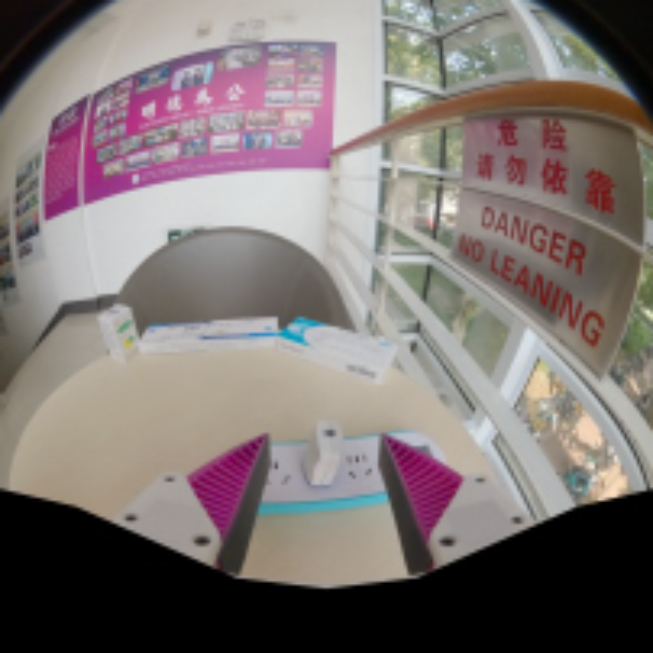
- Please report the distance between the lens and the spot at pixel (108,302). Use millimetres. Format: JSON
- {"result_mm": 2085}
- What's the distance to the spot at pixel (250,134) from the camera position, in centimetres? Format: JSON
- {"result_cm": 165}
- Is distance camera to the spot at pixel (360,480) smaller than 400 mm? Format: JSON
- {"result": true}
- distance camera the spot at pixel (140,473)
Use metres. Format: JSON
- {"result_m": 0.20}
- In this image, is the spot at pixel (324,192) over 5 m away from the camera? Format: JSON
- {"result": false}
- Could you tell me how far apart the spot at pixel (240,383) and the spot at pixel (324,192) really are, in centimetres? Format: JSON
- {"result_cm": 195}
